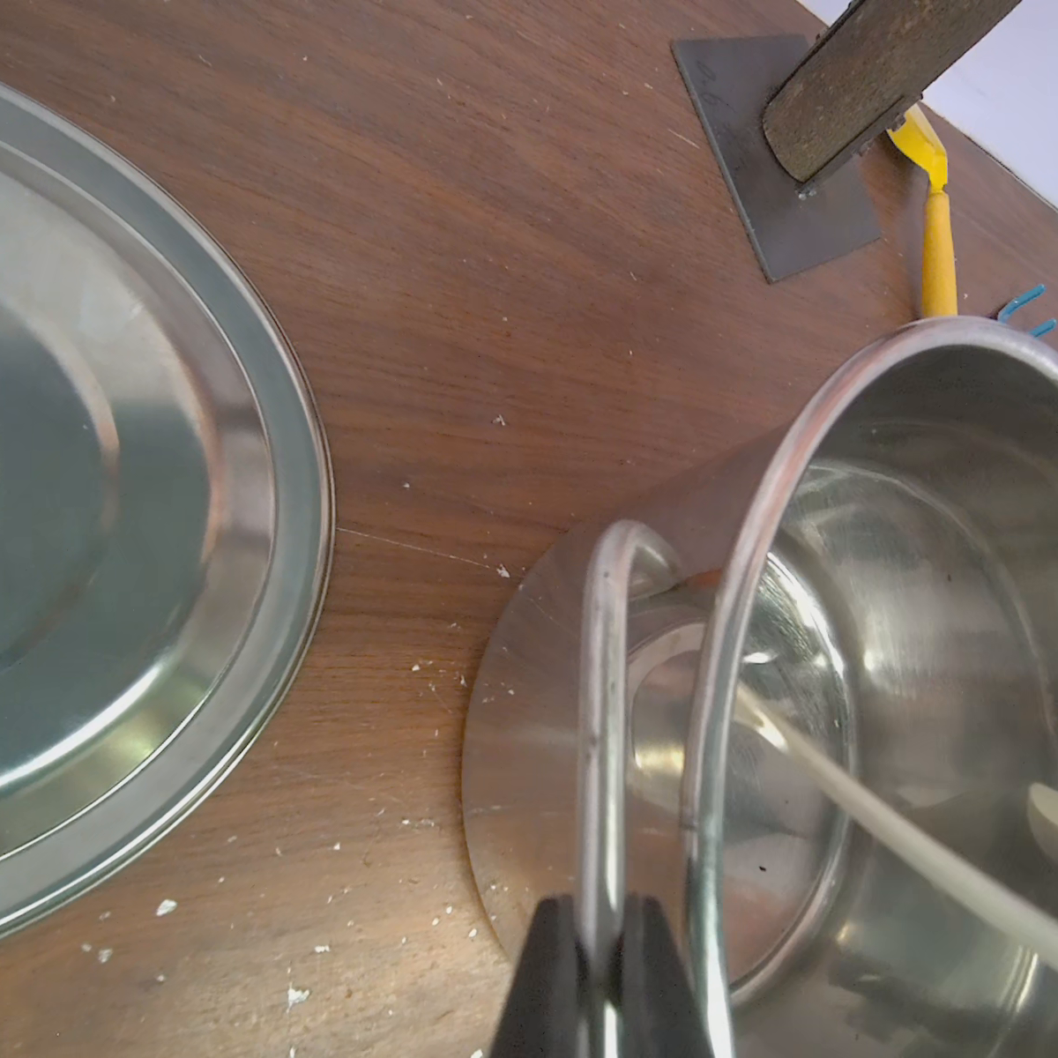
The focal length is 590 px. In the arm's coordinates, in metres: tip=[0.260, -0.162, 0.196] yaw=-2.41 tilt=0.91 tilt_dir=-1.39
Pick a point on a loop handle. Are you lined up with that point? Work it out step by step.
Loop handle: pixel (607, 697)
Going straight down, the gripper lands at: (357, 797)
Offset right in the image ≈ -0.003 m
Offset up in the image ≈ 0.028 m
Image right, in the arm's axes = (cos(yaw), sin(yaw)) = (cos(-2.41), sin(-2.41)) = (-0.744, -0.668)
Image up, in the arm's axes = (-sin(yaw), cos(yaw)) = (0.668, -0.744)
Move = offset right × image right + offset up × image up = -0.003 × (-0.744, -0.668) + 0.028 × (0.668, -0.744) = (0.021, -0.019) m
Goal = tip + move = (0.260, -0.162) + (0.021, -0.019) = (0.281, -0.181) m
Length of the move = √(0.021² + (-0.019)²) = 0.028 m
Lined up (within 0.02 m)? 0.028 ≥ 0.02, so no
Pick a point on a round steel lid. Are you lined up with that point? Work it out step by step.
Round steel lid: pixel (24, 505)
Going straight down, the gripper lands at: (357, 797)
Offset right in the image ≈ -0.112 m
Offset up in the image ≈ 0.090 m
Image right, in the arm's axes = (cos(yaw), sin(yaw)) = (cos(-2.41), sin(-2.41)) = (-0.744, -0.668)
Image up, in the arm's axes = (-sin(yaw), cos(yaw)) = (0.668, -0.744)
Move = offset right × image right + offset up × image up = -0.112 × (-0.744, -0.668) + 0.090 × (0.668, -0.744) = (0.143, 0.008) m
Goal = tip + move = (0.260, -0.162) + (0.143, 0.008) = (0.403, -0.154) m
Length of the move = √(0.143² + 0.008²) = 0.143 m
Lined up (within 0.02 m)? 0.143 ≥ 0.02, so no
